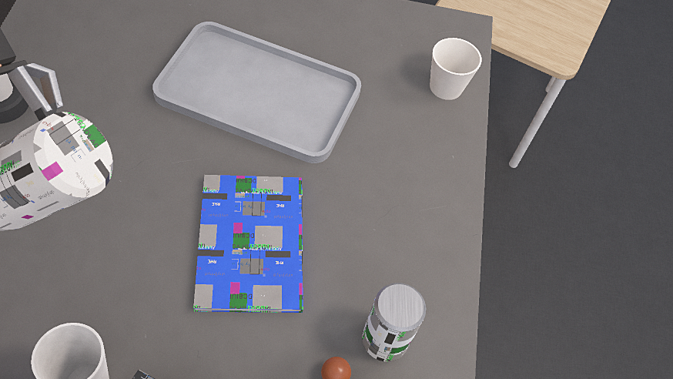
(1) From this vantage point, how far off is the tray @ 259,91? Write numbers in words.
Solution: one hundred nineteen centimetres
(2) Work out how much farther the point at 493,51 lies from the camera than the ball @ 336,371 does. Write numbers in words.
Solution: one hundred sixty-six centimetres
(3) What's the difference between how far the point at 221,40 is and how far the book @ 250,245 is from the camera? Write numbers in words.
Solution: twenty-two centimetres
(4) How far into the scene is the point at 117,180, counting from the camera? Write numbers in words.
Solution: one hundred seven centimetres
(5) how far apart the ball @ 336,371 and the book @ 250,245
Write numbers in words.
Solution: twenty-three centimetres
(6) What is the distance between the camera and the can @ 393,321? Write numbers in words.
Solution: eighty-six centimetres
(7) In this picture, how far from the camera is the point at 352,81? Write numbers in words.
Solution: one hundred twenty-one centimetres
